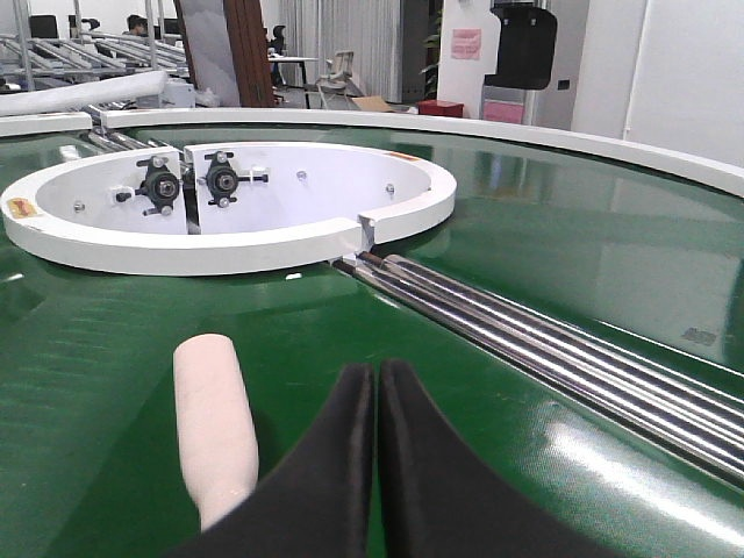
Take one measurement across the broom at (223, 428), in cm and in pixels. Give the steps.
Real size: about 3.9 cm
Edges: (178, 436), (252, 423)
Size in the image = sqrt((252 - 178)^2 + (436 - 423)^2) = 75 px
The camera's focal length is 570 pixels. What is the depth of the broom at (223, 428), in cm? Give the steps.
Distance = focal length * real size / size in the image = 570 * 3.9 / 75 = 29.6 cm
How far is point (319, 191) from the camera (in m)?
1.156
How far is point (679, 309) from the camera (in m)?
0.582
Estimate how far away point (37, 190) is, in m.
0.778
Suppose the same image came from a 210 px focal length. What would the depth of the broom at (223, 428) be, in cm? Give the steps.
Distance = focal length * real size / size in the image = 210 * 3.9 / 75 = 10.9 cm
